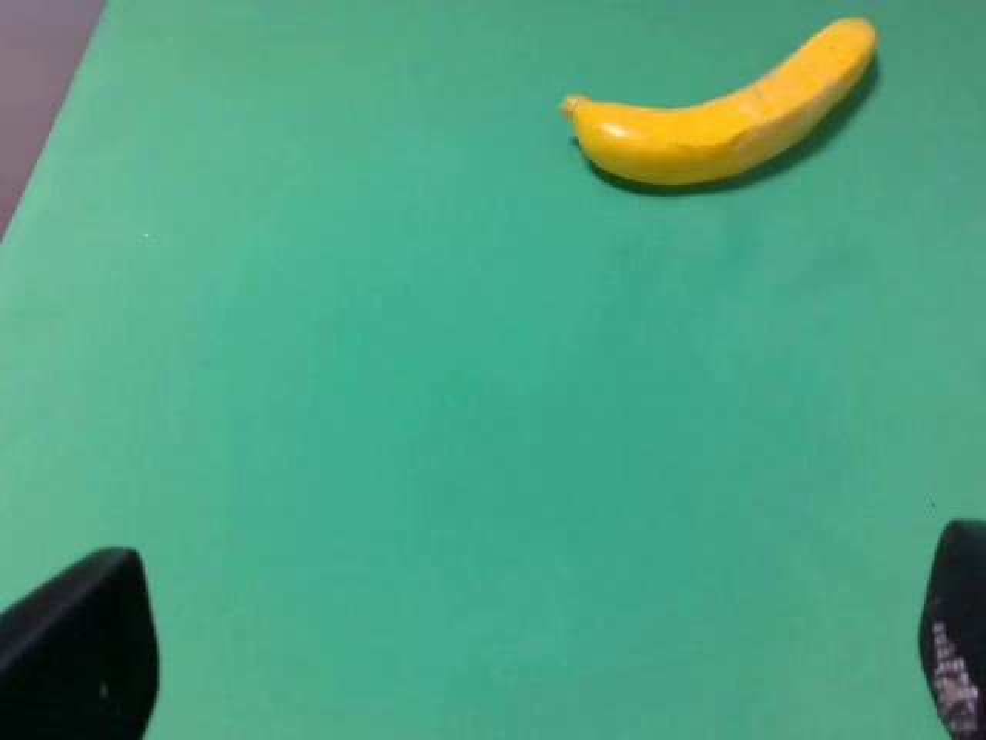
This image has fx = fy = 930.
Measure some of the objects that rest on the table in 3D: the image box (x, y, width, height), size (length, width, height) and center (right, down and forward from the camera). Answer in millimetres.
yellow banana: [561, 18, 316, 167]; [170, 63, 31]; [125, -128, 476] mm

